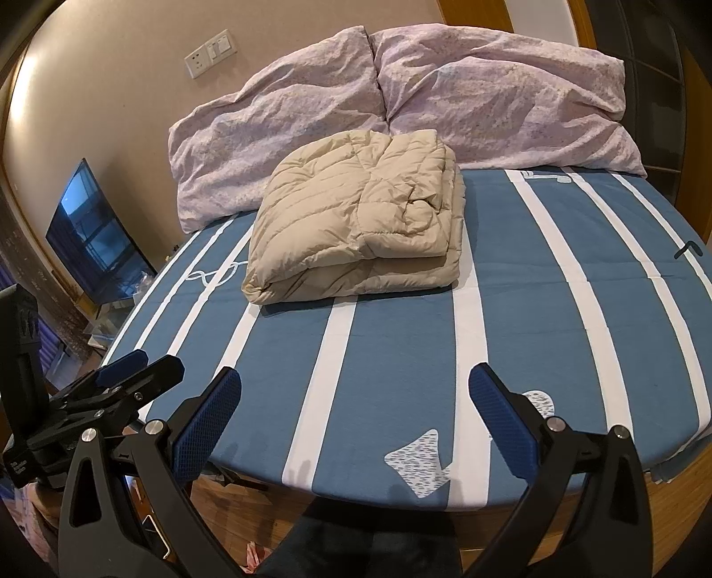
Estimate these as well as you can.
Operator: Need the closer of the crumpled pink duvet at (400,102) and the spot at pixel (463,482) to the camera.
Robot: the spot at pixel (463,482)
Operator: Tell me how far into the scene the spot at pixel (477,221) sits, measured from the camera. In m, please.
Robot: 0.317 m
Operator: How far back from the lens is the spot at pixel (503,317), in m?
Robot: 0.214 m
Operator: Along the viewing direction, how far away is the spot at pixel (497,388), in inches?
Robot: 3.4 in
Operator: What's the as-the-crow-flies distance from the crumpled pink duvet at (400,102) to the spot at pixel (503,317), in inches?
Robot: 17.8 in
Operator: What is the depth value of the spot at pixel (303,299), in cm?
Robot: 29.1 cm
